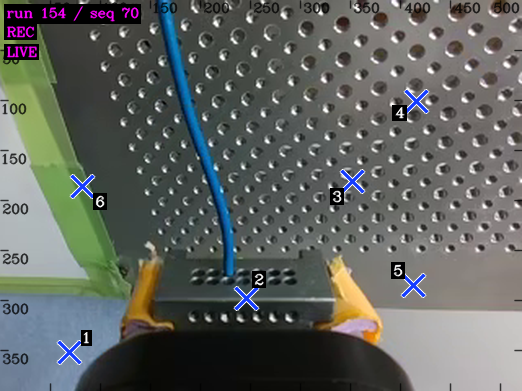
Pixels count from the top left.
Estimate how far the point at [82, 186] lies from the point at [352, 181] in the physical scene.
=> 210 mm
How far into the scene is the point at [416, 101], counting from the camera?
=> 306 mm
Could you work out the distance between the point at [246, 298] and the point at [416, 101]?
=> 232 mm
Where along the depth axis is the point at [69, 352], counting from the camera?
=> 537 mm
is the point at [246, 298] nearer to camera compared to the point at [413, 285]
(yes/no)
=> Yes
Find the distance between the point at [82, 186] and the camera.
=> 385 mm
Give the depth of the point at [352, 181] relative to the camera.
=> 346 mm
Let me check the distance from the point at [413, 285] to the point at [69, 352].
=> 378 mm
